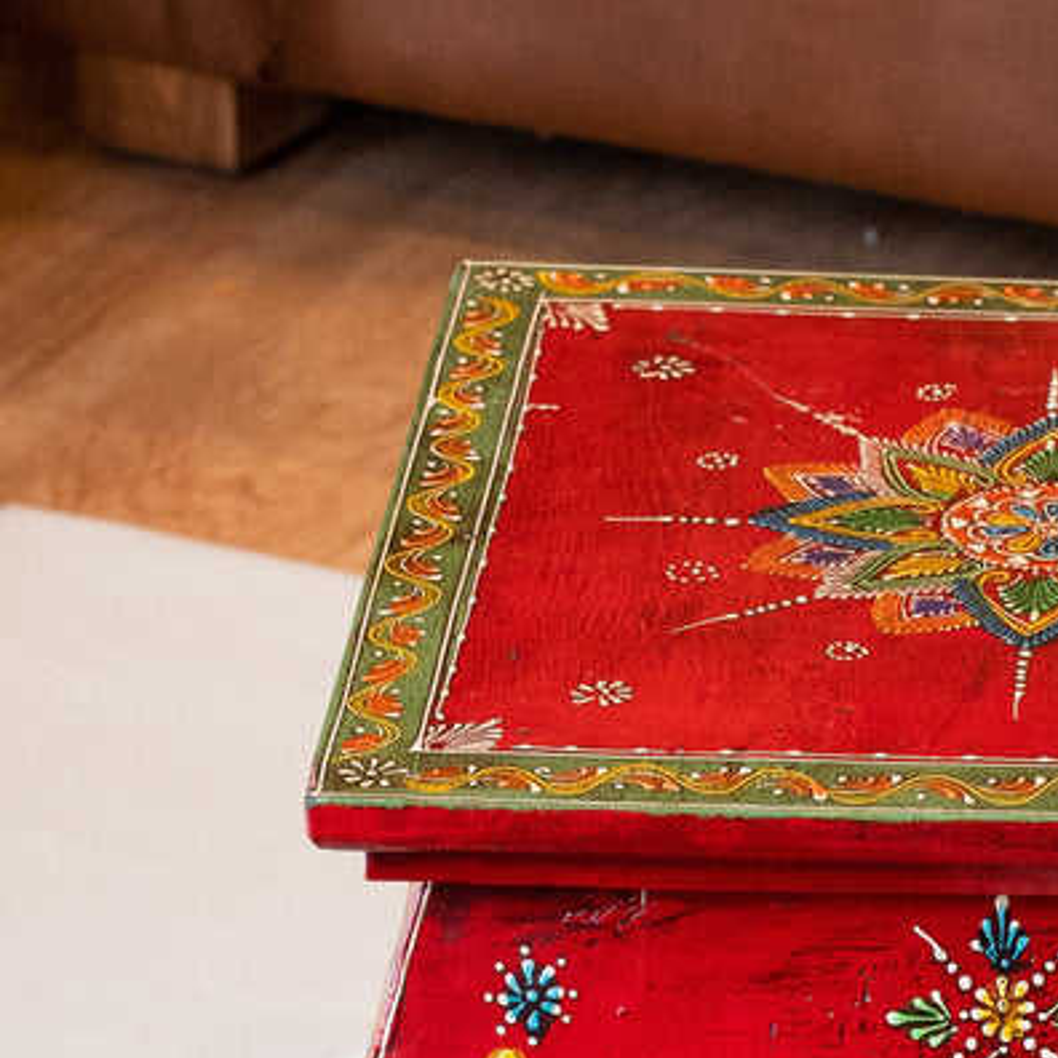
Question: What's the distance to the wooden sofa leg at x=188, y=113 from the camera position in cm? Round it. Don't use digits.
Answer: Two hundred four centimetres.

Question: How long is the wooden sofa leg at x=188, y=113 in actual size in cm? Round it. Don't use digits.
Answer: Nine centimetres.

